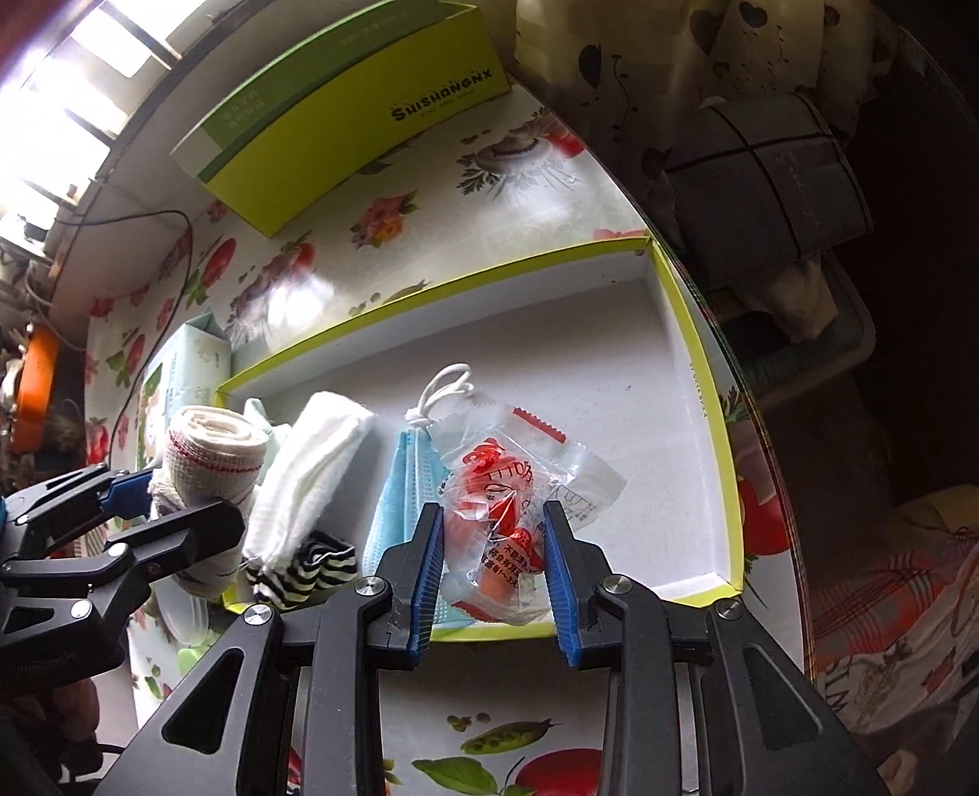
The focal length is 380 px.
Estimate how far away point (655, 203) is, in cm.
34.0
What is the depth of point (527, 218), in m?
0.205
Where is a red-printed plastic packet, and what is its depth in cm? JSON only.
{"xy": [508, 463], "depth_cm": 11.8}
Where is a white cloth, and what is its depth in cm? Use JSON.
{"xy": [304, 476], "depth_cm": 17.3}
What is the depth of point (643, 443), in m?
0.156
